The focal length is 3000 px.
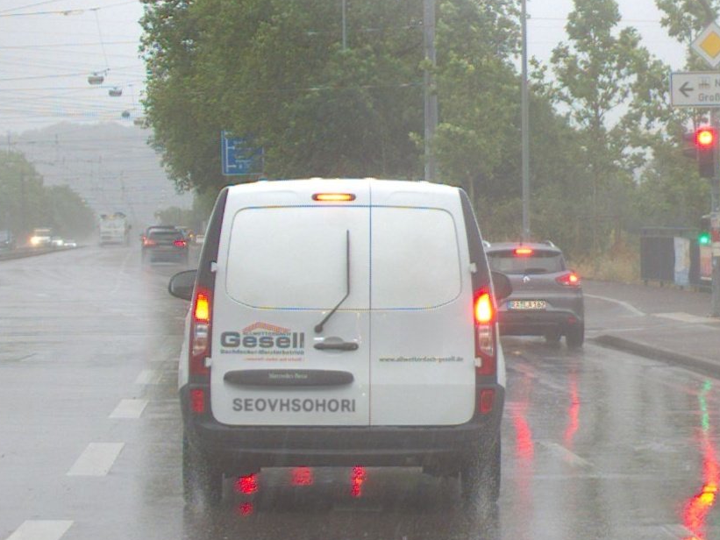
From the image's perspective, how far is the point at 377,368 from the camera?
51.5 ft

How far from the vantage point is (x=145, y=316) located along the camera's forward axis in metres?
15.6

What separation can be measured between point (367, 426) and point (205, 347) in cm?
100

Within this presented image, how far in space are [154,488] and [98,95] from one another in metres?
2.06

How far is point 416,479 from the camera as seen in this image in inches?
620

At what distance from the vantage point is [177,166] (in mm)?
15700

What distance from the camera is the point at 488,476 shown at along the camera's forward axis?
1625cm

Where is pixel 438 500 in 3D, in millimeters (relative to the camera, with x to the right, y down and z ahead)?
(408, 1195, 15710)

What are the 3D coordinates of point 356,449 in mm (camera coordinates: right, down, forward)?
(-18, 924, 15619)

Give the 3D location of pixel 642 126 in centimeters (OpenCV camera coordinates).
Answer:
(739, -373, 7841)

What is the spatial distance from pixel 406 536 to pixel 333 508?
78cm

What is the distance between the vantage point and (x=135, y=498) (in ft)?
51.6

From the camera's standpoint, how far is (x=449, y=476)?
638 inches

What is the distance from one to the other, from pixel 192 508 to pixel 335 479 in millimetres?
766

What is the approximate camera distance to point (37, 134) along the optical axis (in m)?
15.7

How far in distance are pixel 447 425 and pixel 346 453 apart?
0.55 meters

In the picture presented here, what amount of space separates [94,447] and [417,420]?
5.54ft

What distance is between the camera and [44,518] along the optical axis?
50.7 feet
